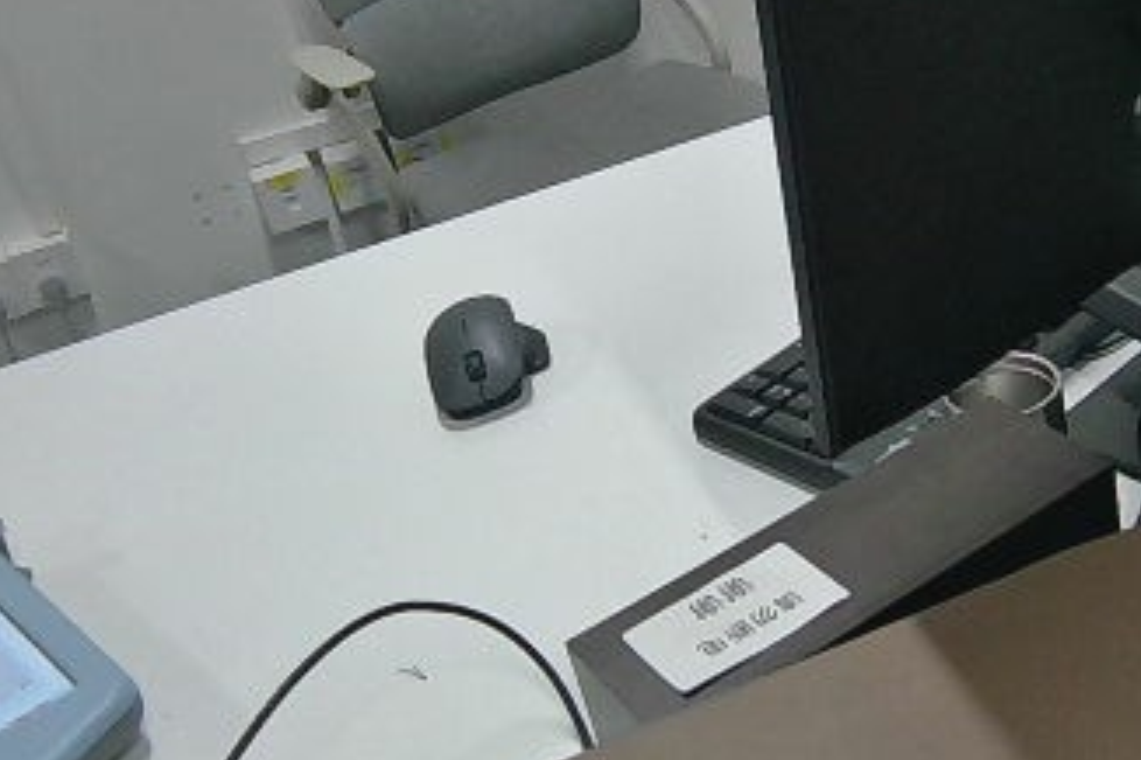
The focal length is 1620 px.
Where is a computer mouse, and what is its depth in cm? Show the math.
Position in the image: (484, 355)
Edge pixels: (431, 380), (531, 330)
Apparent size = sqrt((531 - 431)^2 + (380 - 330)^2) = 112 px
Real size: about 6.5 cm
Distance from the camera = focal length * real size / apparent size = 1620 * 6.5 / 112 = 94.0 cm
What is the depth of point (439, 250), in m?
1.136
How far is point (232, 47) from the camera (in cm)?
227.4
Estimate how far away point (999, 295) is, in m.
0.627
